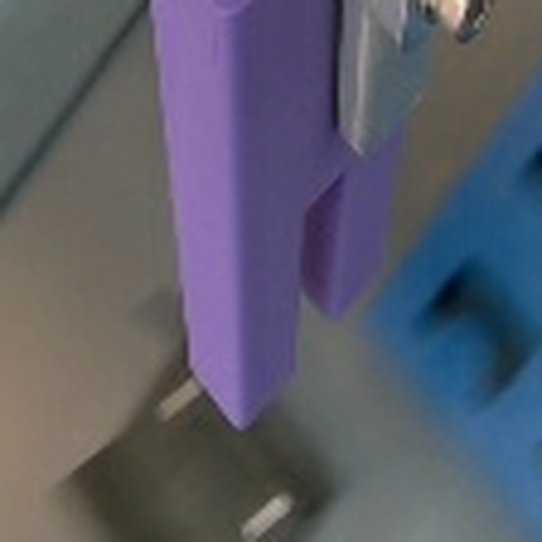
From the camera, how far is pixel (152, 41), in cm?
Roughly 51.9 centimeters from the viewpoint.
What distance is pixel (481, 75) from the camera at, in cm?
Depth: 45.9 centimeters.
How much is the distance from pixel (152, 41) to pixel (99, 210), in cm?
The distance is about 9.5 centimeters.
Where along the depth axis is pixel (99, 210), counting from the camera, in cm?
I'd say 51.1 centimeters.
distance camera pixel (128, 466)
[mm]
471 millimeters or so.
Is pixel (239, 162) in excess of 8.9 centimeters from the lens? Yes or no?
yes
